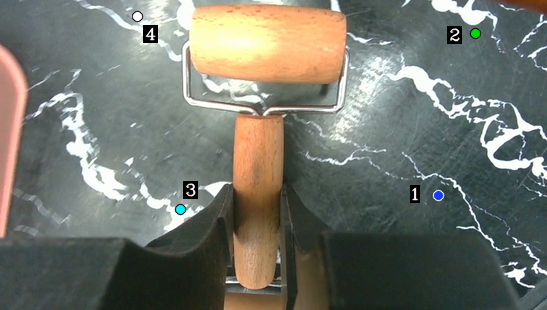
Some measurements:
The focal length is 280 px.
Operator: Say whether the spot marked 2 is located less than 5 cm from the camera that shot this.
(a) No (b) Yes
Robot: a
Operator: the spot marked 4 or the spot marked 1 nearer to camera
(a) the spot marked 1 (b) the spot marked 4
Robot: b
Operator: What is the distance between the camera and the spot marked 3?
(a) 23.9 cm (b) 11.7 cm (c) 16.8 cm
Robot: c
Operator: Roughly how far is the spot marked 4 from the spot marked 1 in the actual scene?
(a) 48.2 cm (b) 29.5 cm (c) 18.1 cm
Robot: c
